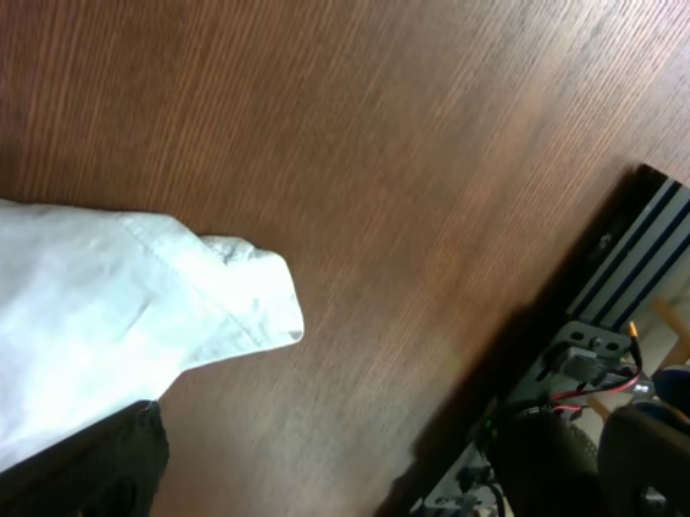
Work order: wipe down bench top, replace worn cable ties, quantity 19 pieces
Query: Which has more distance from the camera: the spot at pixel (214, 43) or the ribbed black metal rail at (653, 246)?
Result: Of the pair the ribbed black metal rail at (653, 246) and the spot at pixel (214, 43), the one farther out is the ribbed black metal rail at (653, 246).
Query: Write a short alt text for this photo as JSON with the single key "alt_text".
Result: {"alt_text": "White fabric on a brown wood-grain surface, with a ribbed metal rail and wiring at the right"}
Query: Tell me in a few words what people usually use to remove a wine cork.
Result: A corkscrew
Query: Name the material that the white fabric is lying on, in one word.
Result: Wood
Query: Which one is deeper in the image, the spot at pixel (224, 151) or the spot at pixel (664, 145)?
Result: Between the spot at pixel (224, 151) and the spot at pixel (664, 145), the one that lies farther from the camera is the spot at pixel (664, 145).
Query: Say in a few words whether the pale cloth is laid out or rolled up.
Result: Laid out
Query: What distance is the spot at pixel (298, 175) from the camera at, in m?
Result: The depth of the spot at pixel (298, 175) is 0.238 metres.
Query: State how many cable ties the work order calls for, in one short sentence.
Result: The work order calls for 19 cable ties.
